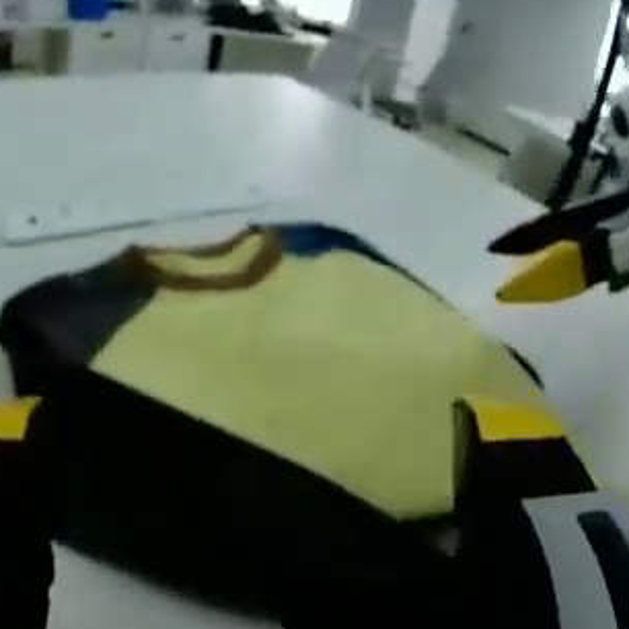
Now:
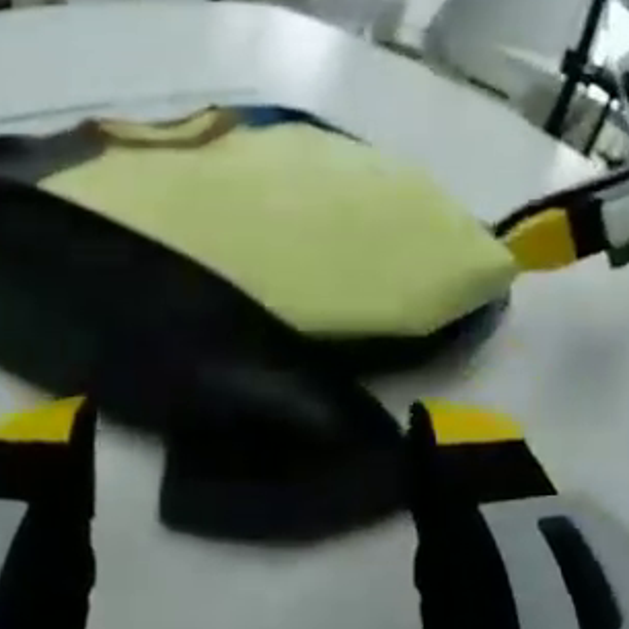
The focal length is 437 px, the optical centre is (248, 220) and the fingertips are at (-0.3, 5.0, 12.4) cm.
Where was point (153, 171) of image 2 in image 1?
[217, 326]
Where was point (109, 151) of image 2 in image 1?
[160, 293]
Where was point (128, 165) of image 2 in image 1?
[184, 316]
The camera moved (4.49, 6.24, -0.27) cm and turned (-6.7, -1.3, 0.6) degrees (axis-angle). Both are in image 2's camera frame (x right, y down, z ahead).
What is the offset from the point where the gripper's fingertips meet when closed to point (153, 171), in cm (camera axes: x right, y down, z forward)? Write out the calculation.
Same point in image 1: (217, 326)
Lens distortion: small
Without the rotation = (217, 326) rotated by (6.7, 1.3, -0.6) degrees = (228, 273)
Shift in y = 273 - 171 = 102 px
Pixels from centre = 273 - 220 = 53 px
Depth = (focal length × move down - pixels from centre × move ahead) / shift = (437 × 6.24 - 53 × (-0.27)) / 102 = (2726.88 - (-14.31)) / 102 = 2741.19 / 102 = 26.9 cm
Right of the camera ≈ -6.0 cm
Down from the camera ≈ -3.1 cm
From the fingertips = (right, down, depth) - fingertips = (-6.0, -3.1, 26.9) - (-0.3, 5.0, 12.4) = (-5.7, -8.1, 14.5) cm
Would closing now pinch that exact spot? no
